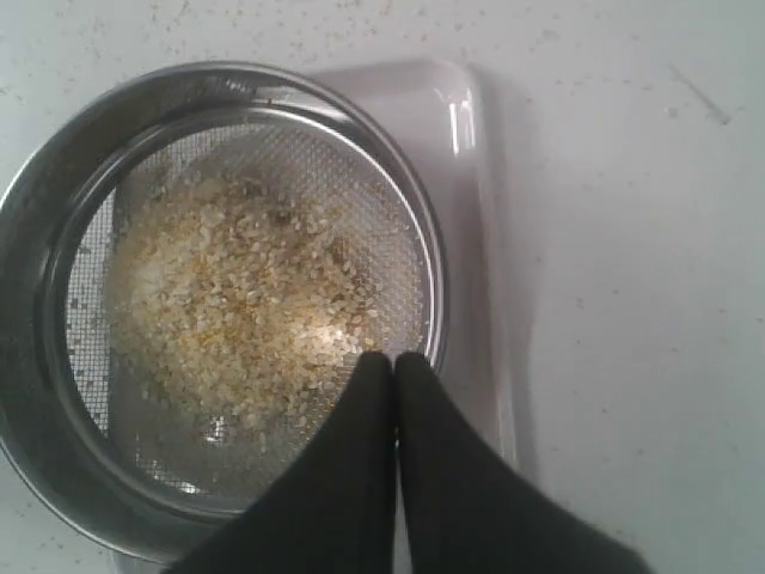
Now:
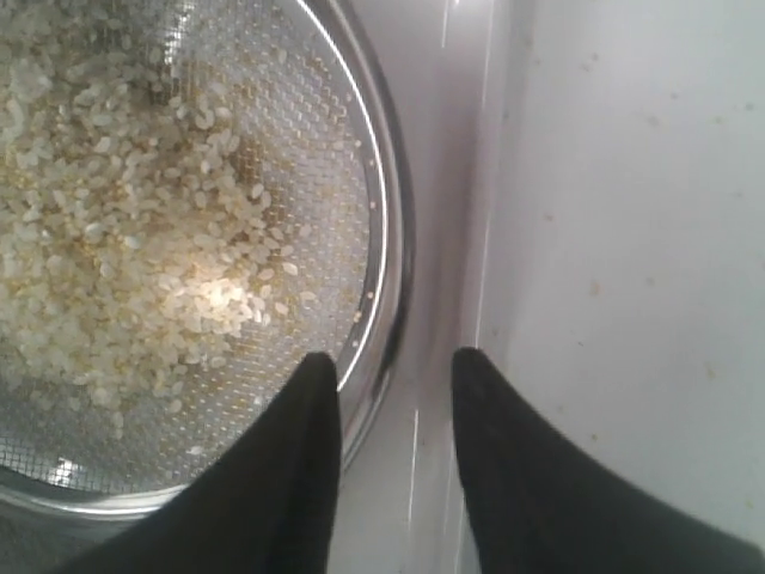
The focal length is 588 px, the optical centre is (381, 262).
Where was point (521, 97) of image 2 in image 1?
[506, 188]
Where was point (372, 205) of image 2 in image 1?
[421, 263]
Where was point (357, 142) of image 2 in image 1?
[407, 227]
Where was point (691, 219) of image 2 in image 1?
[631, 245]
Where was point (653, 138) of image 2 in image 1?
[593, 199]
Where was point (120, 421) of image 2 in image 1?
[263, 439]
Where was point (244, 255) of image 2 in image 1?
[342, 308]
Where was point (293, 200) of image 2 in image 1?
[370, 269]
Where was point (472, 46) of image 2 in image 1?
[469, 164]
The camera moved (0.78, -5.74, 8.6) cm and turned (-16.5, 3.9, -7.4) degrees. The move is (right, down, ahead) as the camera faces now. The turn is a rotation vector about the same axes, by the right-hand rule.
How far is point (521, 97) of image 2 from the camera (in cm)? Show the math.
Match in image 1: (506, 188)
Lens distortion: small
With the camera's turn undone = (506, 188) rotated by (16.5, -3.9, 7.4) degrees = (493, 23)
Disparity in y = 23 - 97 = -74 px
Pixels from centre = 23 - 262 = -239 px
Depth = (focal length * move down - pixels from centre * move ahead) / disparity = (588 * (-5.74) - (-239) * 8.6) / (-74) = (-3375.12 - (-2055.4)) / (-74) = -1319.72 / (-74) = 17.8 cm
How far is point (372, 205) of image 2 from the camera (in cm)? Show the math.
Match in image 1: (421, 263)
Lens distortion: small
With the camera's turn undone = (421, 263) rotated by (16.5, -3.9, 7.4) degrees = (392, 92)
Disparity in y = 92 - 205 = -113 px
Pixels from centre = 92 - 262 = -170 px
Depth = (focal length * move down - pixels from centre * move ahead) / disparity = (588 * (-5.74) - (-170) * 8.6) / (-113) = (-3375.12 - (-1462)) / (-113) = -1913.12 / (-113) = 16.9 cm
